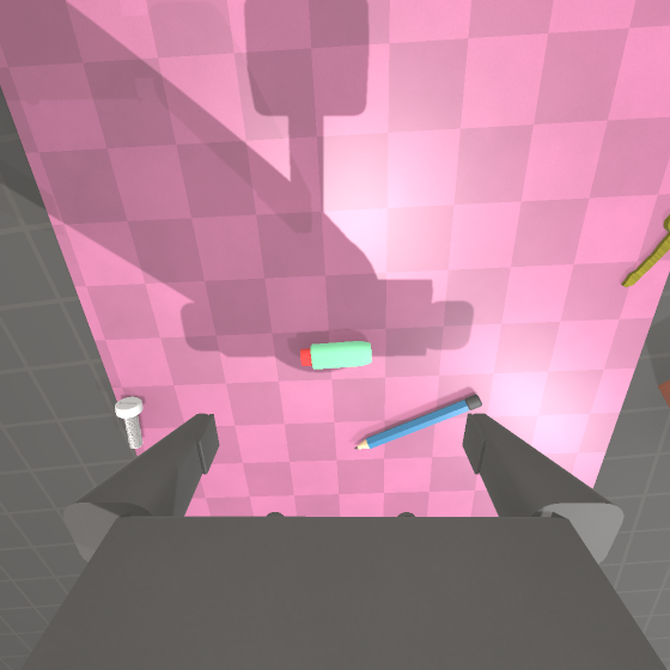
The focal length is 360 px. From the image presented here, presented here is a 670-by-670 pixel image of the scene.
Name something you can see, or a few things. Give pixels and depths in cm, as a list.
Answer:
- key (651, 259): 19.2 cm
- pencil (421, 422): 23.4 cm
- bolt (132, 420): 23.2 cm
- plug (336, 354): 21.0 cm

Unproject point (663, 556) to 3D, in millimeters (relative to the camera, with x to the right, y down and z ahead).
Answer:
(276, 186, 303)

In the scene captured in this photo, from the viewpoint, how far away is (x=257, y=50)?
0.158 meters

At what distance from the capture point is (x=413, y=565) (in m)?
0.078

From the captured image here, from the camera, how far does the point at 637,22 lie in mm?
153

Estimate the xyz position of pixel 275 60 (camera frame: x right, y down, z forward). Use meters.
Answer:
(-0.026, -0.121, 0.159)

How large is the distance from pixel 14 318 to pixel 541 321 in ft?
1.022

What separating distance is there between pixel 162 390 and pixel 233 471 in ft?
0.263

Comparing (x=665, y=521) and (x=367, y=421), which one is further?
(x=665, y=521)

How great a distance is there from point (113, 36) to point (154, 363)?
6.41 inches

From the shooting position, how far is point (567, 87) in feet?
0.534

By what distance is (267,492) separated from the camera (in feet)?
0.893

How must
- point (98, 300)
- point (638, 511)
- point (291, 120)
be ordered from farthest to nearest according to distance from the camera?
point (638, 511) → point (98, 300) → point (291, 120)

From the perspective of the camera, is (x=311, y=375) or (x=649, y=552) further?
(x=649, y=552)

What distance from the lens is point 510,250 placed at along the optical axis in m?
0.194

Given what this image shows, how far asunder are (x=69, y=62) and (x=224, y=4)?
0.074m

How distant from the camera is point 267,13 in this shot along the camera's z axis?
0.152 m

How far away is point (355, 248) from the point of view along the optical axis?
0.194m
